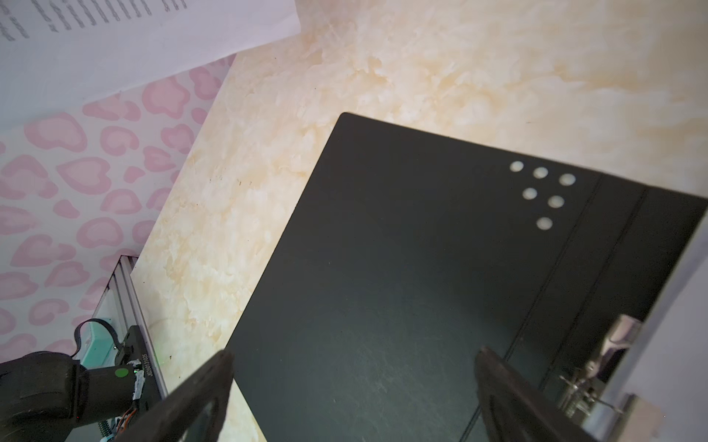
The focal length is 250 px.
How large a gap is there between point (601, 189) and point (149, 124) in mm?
707

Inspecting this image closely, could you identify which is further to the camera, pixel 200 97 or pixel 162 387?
pixel 200 97

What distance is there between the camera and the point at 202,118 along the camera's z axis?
1.907 ft

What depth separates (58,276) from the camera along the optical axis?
1.680 ft

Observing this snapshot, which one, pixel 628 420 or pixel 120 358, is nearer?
pixel 628 420

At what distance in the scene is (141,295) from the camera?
1.516ft

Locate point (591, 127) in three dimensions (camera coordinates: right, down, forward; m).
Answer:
(0.155, -0.057, 0.160)

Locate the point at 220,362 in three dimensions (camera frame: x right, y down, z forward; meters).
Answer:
(-0.046, 0.046, 0.087)

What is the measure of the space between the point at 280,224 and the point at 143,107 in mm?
452

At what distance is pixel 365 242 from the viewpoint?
22.8 centimetres

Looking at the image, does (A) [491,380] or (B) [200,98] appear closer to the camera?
(A) [491,380]

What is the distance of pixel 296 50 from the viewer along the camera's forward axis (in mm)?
383

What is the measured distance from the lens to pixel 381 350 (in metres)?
0.196

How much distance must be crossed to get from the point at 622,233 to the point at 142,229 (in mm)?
778

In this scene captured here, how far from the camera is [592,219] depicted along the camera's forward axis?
147mm

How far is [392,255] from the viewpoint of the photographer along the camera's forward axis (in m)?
0.210

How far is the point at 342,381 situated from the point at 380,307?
6.6 centimetres

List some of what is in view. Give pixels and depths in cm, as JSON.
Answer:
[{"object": "metal clip", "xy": [597, 367], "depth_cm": 12.9}]
